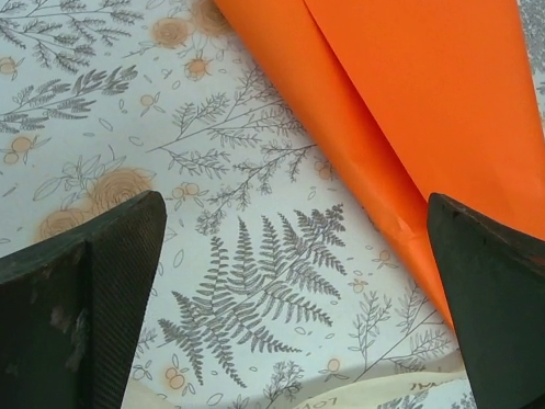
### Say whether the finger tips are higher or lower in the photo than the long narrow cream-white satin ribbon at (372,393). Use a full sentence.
In the photo, the finger tips appear higher than the long narrow cream-white satin ribbon at (372,393).

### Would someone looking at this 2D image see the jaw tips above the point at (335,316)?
Yes.

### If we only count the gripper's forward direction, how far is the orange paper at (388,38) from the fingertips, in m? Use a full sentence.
Counting only the direction the gripper points, the orange paper at (388,38) is ahead of the jaw tips by 0.217 m.

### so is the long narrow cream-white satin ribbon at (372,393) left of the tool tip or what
No

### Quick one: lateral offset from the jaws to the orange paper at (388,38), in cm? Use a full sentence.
The left/right displacement of the orange paper at (388,38) relative to the tool tip is 7.7 cm to the right.

